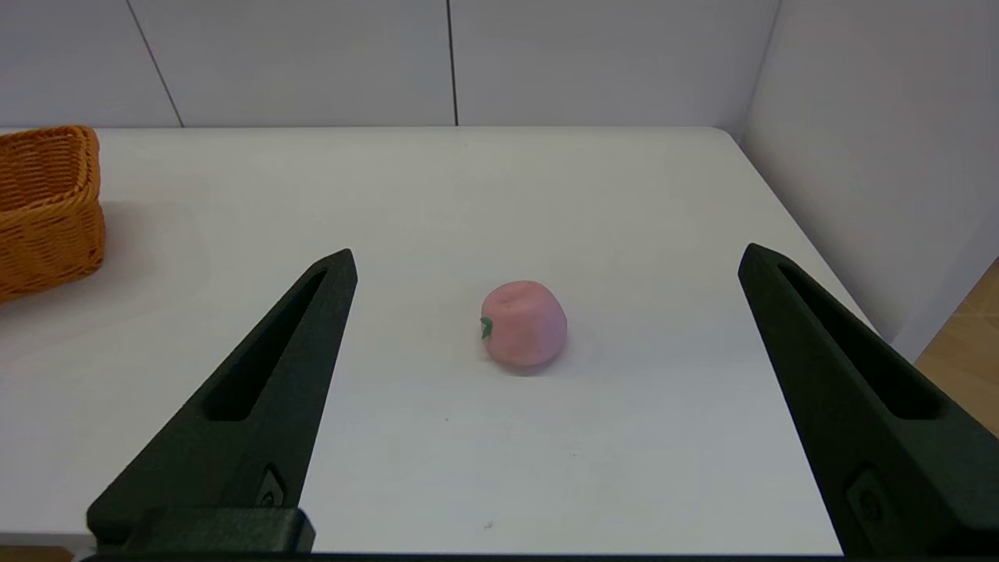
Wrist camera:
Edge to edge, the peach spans 5.7 cm.
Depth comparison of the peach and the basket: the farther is the basket.
